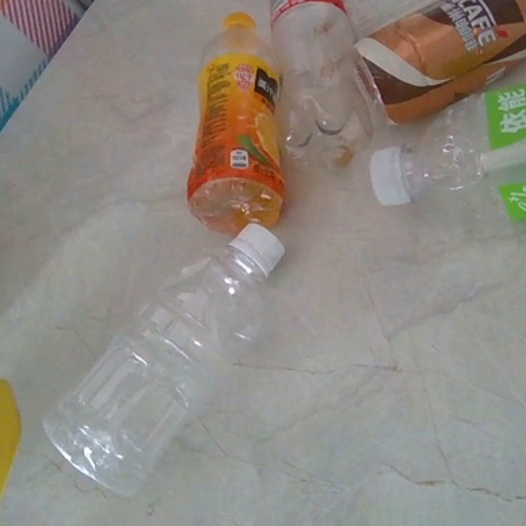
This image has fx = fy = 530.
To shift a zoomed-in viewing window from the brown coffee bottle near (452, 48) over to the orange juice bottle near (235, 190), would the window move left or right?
left
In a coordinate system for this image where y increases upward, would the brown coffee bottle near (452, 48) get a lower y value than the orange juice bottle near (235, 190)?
no
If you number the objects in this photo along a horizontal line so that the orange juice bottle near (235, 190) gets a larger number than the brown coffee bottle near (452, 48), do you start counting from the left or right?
right
